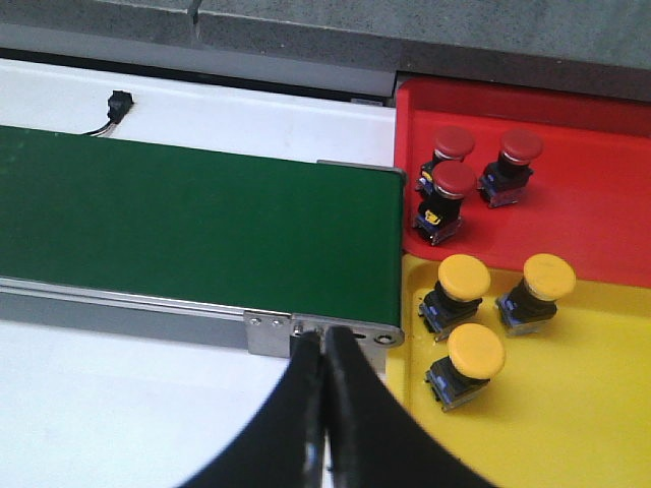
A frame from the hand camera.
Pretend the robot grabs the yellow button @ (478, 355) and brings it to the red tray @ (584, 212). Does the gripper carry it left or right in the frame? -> right
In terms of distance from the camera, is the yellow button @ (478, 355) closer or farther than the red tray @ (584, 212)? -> closer
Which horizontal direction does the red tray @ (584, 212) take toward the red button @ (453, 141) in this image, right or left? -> left
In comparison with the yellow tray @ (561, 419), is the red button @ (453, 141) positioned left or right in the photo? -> left
